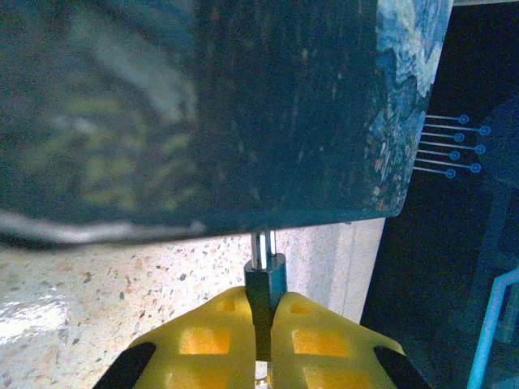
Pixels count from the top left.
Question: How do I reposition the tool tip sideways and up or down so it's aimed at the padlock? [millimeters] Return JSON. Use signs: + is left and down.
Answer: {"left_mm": -1, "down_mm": -14}

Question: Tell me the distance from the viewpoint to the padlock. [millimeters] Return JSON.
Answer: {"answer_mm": 84}

